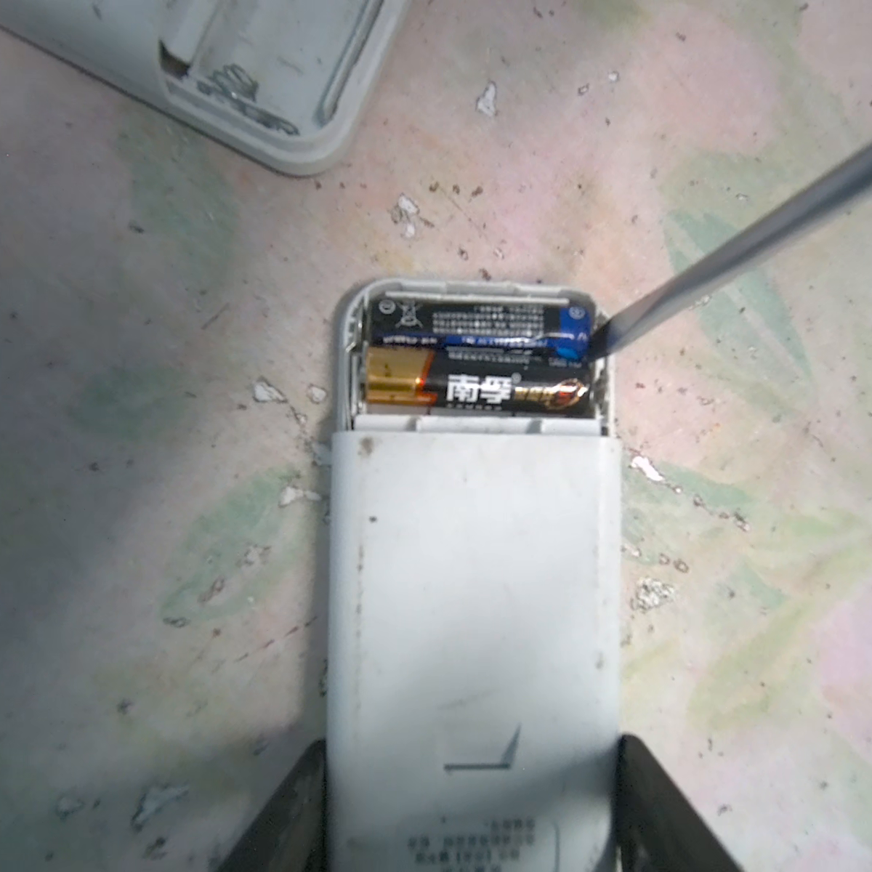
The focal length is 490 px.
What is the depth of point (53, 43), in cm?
8.6
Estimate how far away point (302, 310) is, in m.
0.10
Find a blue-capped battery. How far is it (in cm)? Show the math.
Position in the image: (410, 322)
Edge pixels: (368, 325), (591, 327)
Apparent span = sqrt((591 - 368)^2 + (327 - 325)^2) = 223 px
Actual span ≈ 4.3 cm
Distance = focal length * actual span / apparent span = 490 * 4.3 / 223 = 9.4 cm
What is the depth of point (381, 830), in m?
0.08
